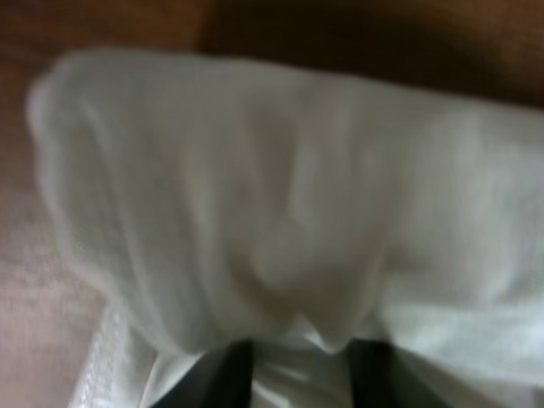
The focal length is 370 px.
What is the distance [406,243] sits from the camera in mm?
81

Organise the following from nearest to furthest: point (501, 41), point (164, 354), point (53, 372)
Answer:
point (501, 41)
point (164, 354)
point (53, 372)

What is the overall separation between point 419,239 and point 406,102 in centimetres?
3.0

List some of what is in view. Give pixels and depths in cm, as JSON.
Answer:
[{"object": "white fabric", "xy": [314, 228], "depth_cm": 8.3}]

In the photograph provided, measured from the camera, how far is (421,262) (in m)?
0.08

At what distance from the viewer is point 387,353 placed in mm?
70

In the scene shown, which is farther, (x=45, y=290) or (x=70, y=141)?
(x=45, y=290)

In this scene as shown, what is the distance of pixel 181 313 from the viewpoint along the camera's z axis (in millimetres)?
93

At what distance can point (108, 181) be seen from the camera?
0.293ft

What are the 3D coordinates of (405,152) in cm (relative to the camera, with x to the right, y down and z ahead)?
(2.9, -1.1, 7.8)

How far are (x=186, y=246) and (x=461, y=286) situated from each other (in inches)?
2.52

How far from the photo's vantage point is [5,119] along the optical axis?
98 mm

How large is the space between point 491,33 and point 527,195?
36mm

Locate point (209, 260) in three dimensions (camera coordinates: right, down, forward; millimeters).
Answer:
(-14, 13, 88)

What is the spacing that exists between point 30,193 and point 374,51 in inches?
3.72

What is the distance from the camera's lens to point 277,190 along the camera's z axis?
0.271ft

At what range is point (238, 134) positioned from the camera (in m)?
0.08
